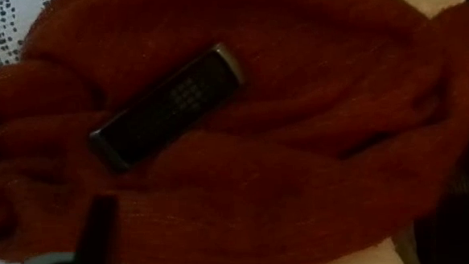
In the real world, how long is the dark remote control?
155 millimeters.
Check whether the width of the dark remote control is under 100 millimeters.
Yep.
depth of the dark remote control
558 millimeters.
